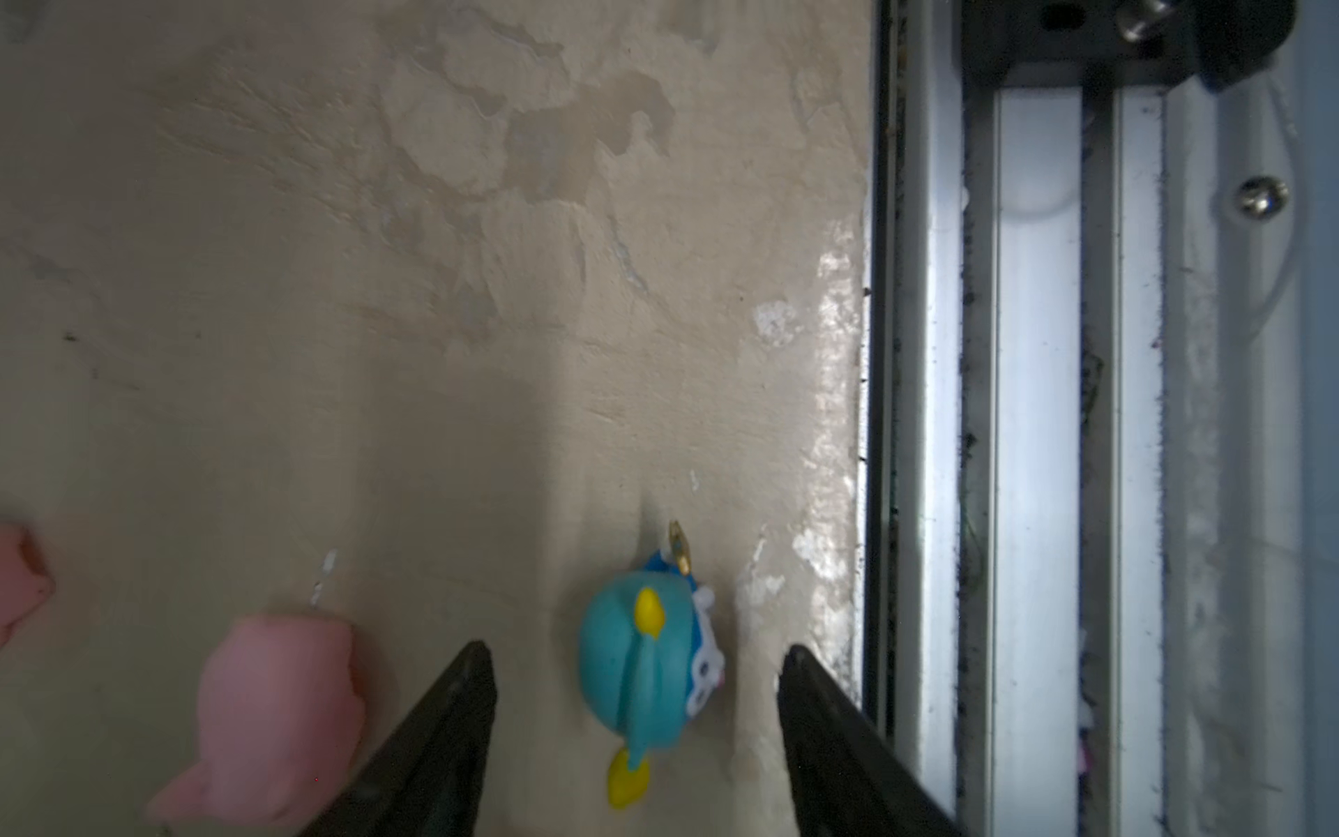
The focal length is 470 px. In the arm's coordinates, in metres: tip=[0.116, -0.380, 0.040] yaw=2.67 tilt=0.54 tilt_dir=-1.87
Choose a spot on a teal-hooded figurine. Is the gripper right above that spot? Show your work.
Teal-hooded figurine: at (649, 667)
Going straight down, the gripper lands at: (639, 674)
Error right in the picture ≈ 0.004 m
Error up in the picture ≈ 0.009 m
Picture right, in the arm's axes = (cos(yaw), sin(yaw)) = (cos(2.67), sin(2.67)) = (-0.891, 0.454)
Picture up, in the arm's axes = (-sin(yaw), cos(yaw)) = (-0.454, -0.891)
Move = error right * picture right + error up * picture up = 0.004 * (-0.891, 0.454) + 0.009 * (-0.454, -0.891) = (-0.008, -0.006) m
New position = tip + move = (0.116, -0.380) + (-0.008, -0.006) = (0.108, -0.386) m
Distance to move = sqrt((-0.008)^2 + (-0.006)^2) = 0.010 m
Lined up (within 0.02 m)? 0.010 < 0.02, so yes
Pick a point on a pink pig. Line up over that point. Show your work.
Pink pig: at (276, 710)
Going straight down, the gripper lands at: (639, 674)
Error right in the picture ≈ -0.083 m
Error up in the picture ≈ -0.012 m
Picture right, in the arm's axes = (cos(yaw), sin(yaw)) = (cos(2.67), sin(2.67)) = (-0.891, 0.454)
Picture up, in the arm's axes = (-sin(yaw), cos(yaw)) = (-0.454, -0.891)
Move = error right * picture right + error up * picture up = -0.083 * (-0.891, 0.454) + (-0.012) * (-0.454, -0.891) = (0.079, -0.027) m
New position = tip + move = (0.116, -0.380) + (0.079, -0.027) = (0.195, -0.407) m
Distance to move = sqrt(0.079^2 + (-0.027)^2) = 0.083 m
Lined up already (within 0.02 m)? 0.083 >= 0.02, so no
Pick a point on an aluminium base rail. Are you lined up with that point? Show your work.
Aluminium base rail: at (1036, 434)
Going straight down, the gripper lands at: (639, 674)
Error right in the picture ≈ 0.101 m
Error up in the picture ≈ 0.045 m
Picture right, in the arm's axes = (cos(yaw), sin(yaw)) = (cos(2.67), sin(2.67)) = (-0.891, 0.454)
Picture up, in the arm's axes = (-sin(yaw), cos(yaw)) = (-0.454, -0.891)
Move = error right * picture right + error up * picture up = 0.101 * (-0.891, 0.454) + 0.045 * (-0.454, -0.891) = (-0.110, 0.006) m
New position = tip + move = (0.116, -0.380) + (-0.110, 0.006) = (0.006, -0.374) m
Distance to move = sqrt((-0.110)^2 + 0.006^2) = 0.110 m
Lined up (within 0.02 m)? 0.110 >= 0.02, so no
